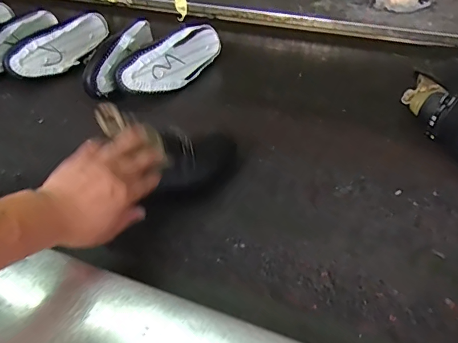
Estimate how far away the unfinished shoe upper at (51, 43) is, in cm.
82.7
